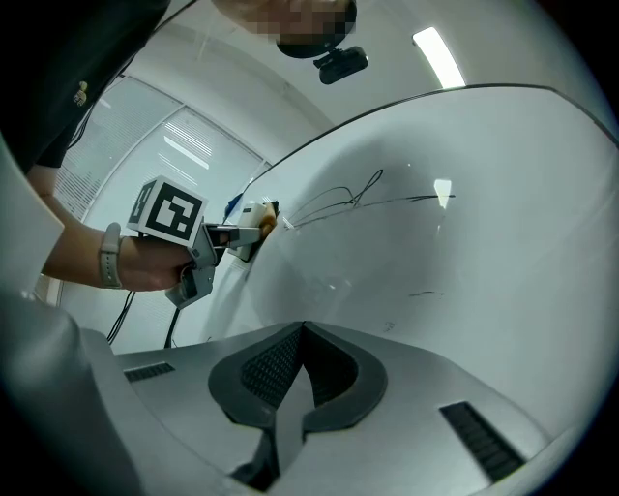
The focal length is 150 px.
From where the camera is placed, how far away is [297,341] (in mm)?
91

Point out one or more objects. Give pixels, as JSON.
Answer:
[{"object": "thin scribble", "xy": [353, 199]}]

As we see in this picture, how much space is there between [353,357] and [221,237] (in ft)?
0.746

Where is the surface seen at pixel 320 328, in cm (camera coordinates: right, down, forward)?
(0.7, 5.4, 9.0)

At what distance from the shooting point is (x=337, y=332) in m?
0.084

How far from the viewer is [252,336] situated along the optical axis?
7.6 centimetres

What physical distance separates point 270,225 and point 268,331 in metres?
0.214

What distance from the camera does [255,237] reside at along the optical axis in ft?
0.853

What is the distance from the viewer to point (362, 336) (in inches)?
3.03

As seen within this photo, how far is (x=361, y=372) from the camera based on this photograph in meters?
0.046

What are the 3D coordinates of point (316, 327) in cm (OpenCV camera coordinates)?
(0.5, 5.4, 9.1)

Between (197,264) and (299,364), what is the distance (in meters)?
0.162

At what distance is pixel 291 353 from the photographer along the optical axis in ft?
0.273

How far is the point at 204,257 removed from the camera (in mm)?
162

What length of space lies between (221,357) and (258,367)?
0.061 ft
